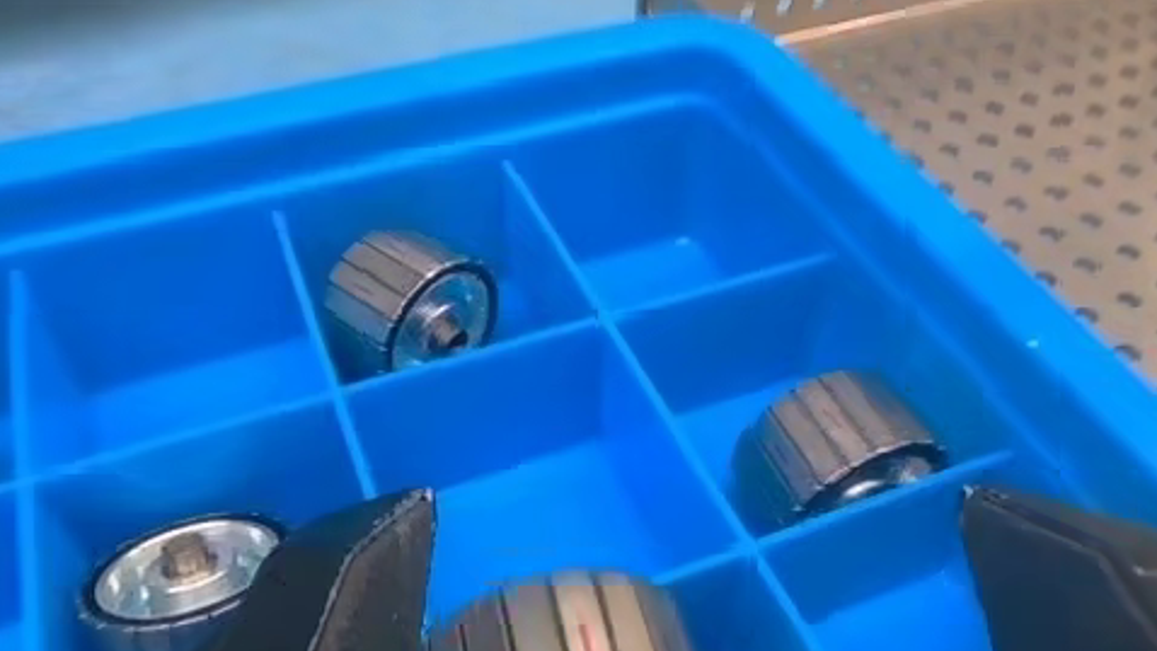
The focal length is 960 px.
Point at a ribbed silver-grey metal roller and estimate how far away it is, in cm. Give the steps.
Location: (841, 441)
Endpoints: (735, 474), (911, 412)
Size in the image = √((911 − 735)² + (474 − 412)²) = 187 px
True size ≈ 3.3 cm
Distance = focal length × true size / size in the image = 960 × 3.3 / 187 = 16.9 cm
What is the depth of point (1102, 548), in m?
0.08
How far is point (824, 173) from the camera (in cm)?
18.9
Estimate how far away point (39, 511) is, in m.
0.15
